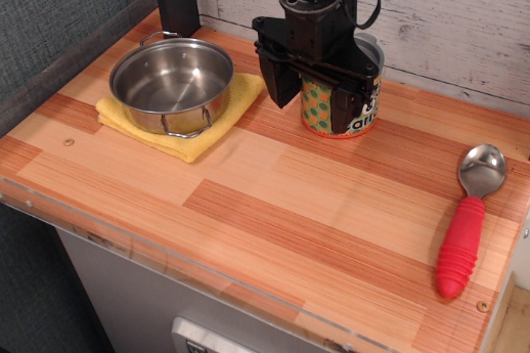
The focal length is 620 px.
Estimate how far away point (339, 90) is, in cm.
42.0
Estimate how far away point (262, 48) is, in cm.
44.8
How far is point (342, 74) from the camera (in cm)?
43.2
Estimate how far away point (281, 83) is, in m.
0.47
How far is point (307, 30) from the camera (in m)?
0.40
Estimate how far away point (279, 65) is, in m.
0.45
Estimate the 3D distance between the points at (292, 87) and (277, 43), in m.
0.06
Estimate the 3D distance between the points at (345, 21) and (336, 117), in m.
0.07
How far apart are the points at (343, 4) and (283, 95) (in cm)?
9.8
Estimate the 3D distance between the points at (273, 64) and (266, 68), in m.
0.01
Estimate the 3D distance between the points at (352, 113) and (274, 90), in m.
0.07
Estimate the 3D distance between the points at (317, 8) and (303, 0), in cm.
1.1
